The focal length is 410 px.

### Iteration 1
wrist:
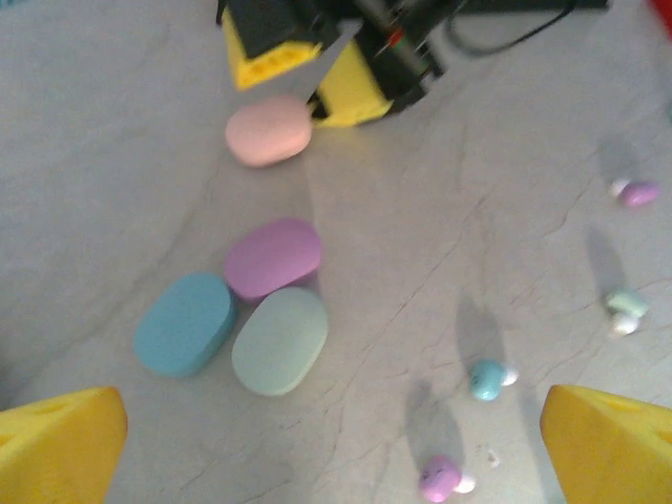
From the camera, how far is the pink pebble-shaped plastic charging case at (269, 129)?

11.0 in

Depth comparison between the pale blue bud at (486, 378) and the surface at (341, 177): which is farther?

the surface at (341, 177)


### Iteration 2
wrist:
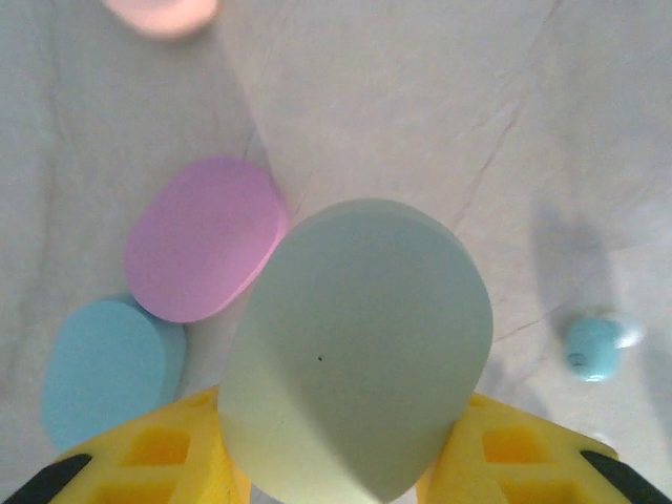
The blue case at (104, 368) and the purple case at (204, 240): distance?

2.2 in

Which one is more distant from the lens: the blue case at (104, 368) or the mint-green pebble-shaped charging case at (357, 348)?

the blue case

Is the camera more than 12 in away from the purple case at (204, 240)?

no

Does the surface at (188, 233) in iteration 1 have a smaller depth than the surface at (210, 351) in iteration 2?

no

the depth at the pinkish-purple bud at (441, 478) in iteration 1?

7.7 in

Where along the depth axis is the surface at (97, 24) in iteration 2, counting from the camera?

6.1 in

